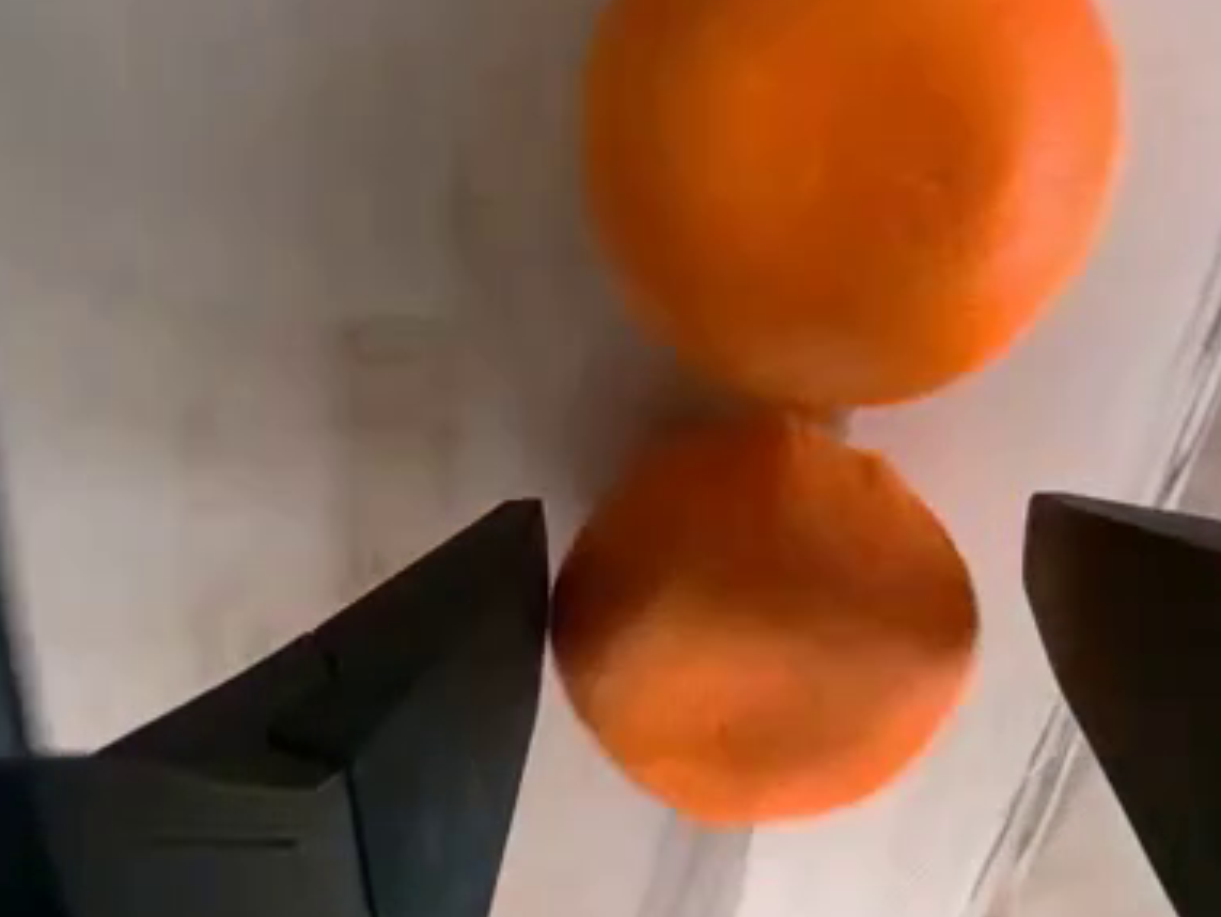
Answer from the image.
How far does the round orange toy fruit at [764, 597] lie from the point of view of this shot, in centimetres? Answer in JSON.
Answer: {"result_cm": 9.4}
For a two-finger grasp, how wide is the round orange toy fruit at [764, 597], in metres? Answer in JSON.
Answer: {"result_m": 0.038}
